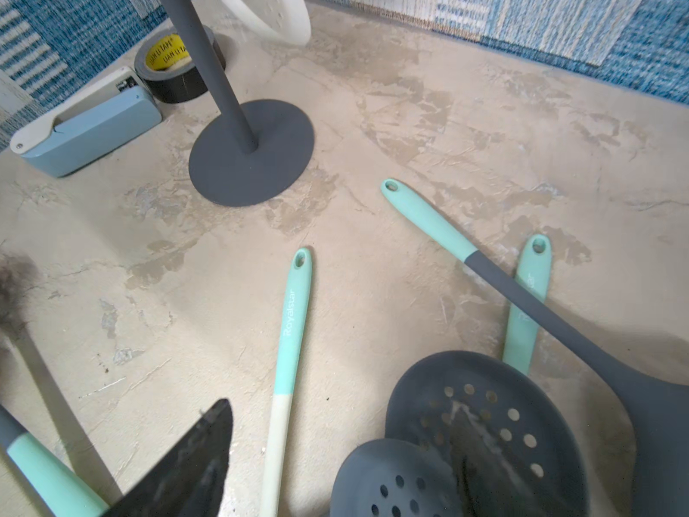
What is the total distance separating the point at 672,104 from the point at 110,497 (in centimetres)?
57.1

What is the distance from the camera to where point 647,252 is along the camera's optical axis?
0.754 ft

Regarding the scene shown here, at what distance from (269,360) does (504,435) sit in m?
0.163

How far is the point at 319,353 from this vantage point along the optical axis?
0.747ft

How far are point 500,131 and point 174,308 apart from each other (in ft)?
1.145

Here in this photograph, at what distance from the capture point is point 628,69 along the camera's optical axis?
0.308 metres

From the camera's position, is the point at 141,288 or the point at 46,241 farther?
the point at 46,241

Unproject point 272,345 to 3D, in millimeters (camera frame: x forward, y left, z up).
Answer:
(234, 58, -65)

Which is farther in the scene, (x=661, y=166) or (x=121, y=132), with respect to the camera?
(x=121, y=132)

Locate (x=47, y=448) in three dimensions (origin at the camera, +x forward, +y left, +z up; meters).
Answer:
(0.224, 0.232, -0.138)

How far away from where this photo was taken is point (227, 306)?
0.251 m

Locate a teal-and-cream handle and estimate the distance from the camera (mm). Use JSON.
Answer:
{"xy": [291, 341], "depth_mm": 223}

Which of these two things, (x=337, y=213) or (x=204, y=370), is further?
(x=337, y=213)

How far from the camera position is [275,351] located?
0.761 feet

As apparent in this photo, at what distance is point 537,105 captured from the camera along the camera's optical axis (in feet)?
0.980

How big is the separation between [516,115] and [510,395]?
262 mm

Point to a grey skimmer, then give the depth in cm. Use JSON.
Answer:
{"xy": [532, 393], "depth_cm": 15.3}

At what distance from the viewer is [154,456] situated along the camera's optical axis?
0.697 feet

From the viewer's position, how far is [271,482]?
189 millimetres
